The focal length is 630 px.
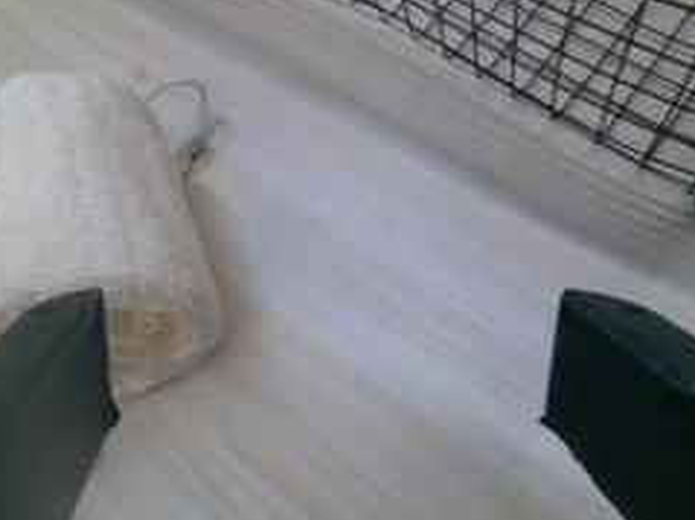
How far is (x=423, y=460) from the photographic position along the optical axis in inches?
6.48

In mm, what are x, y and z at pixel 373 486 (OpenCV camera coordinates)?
(6, 59, 164)

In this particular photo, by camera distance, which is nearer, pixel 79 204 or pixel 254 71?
pixel 79 204

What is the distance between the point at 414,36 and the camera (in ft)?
0.692

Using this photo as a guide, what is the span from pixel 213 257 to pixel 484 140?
8.9 centimetres

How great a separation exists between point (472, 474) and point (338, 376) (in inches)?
1.69

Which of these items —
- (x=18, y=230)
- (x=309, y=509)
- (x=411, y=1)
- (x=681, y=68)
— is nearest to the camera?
(x=18, y=230)

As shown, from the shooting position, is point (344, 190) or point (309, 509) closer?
point (309, 509)

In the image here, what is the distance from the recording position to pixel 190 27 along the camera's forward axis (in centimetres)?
23.4

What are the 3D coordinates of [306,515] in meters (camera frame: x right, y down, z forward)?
(-0.011, 0.068, 0.165)

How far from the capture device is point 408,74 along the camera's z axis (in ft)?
0.679

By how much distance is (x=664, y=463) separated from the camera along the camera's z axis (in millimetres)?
77

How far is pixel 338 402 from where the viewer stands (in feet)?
0.571

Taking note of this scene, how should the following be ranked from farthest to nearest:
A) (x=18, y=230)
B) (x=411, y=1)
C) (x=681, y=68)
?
(x=411, y=1)
(x=681, y=68)
(x=18, y=230)

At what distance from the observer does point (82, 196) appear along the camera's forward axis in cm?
14.4

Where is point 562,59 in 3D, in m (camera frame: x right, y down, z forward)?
(0.062, -0.059, 0.197)

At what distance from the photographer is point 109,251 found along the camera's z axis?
0.452 feet

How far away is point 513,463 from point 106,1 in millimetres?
226

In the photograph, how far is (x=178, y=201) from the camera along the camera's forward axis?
16.6 centimetres

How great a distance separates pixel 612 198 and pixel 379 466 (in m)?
0.095

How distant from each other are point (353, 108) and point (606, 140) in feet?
0.244

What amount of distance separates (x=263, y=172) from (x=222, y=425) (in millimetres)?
81

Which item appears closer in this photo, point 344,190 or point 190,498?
point 190,498
